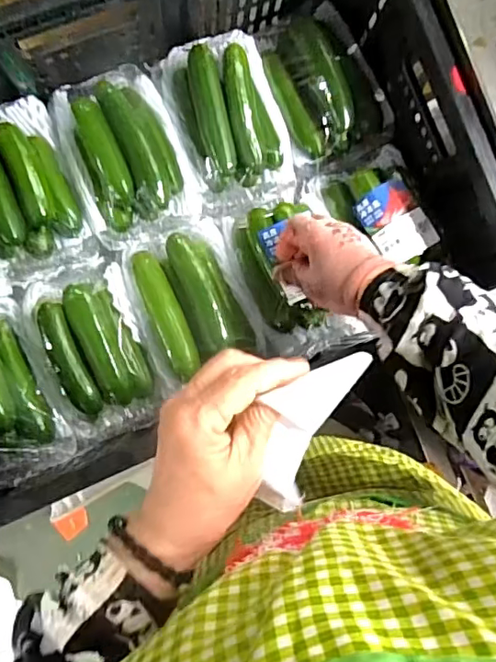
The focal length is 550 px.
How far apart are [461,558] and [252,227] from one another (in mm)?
407

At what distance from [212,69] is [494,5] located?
0.265m

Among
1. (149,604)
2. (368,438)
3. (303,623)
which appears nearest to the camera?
(303,623)

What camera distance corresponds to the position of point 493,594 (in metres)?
0.198

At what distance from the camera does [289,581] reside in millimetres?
221

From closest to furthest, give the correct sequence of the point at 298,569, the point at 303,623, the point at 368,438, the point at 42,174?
the point at 303,623 → the point at 298,569 → the point at 42,174 → the point at 368,438

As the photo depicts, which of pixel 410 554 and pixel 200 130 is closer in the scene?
pixel 410 554

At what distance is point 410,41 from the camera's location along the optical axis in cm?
52.2

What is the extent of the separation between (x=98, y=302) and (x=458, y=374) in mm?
339

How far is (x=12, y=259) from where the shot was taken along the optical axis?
0.567m

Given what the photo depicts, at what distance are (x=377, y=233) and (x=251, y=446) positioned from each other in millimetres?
317

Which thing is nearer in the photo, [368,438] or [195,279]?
[195,279]

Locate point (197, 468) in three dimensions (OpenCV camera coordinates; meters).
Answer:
(-0.028, 0.077, 0.309)

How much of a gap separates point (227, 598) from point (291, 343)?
0.374m

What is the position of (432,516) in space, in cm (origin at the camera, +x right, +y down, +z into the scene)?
(11.5, 11.6, 34.4)

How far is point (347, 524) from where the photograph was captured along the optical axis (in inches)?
10.95

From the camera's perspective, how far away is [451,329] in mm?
389

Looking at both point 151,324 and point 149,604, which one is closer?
point 149,604

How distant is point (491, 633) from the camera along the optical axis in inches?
7.07

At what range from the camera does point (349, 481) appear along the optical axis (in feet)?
1.776

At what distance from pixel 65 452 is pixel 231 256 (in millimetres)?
263

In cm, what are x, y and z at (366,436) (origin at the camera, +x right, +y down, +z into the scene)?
(27.1, 23.9, 125.3)

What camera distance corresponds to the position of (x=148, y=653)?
229 millimetres
